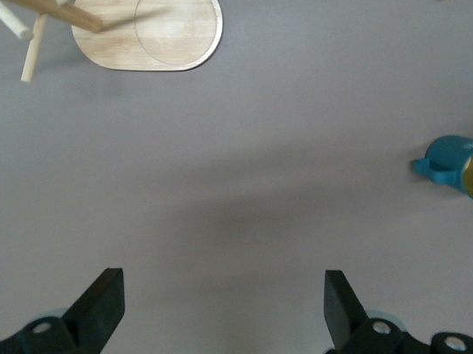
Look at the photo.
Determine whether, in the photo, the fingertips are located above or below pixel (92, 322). above
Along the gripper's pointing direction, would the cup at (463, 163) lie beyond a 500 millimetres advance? no
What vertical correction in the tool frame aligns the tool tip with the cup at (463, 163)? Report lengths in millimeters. up 17 millimetres
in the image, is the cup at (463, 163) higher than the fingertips yes
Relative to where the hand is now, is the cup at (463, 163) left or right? right
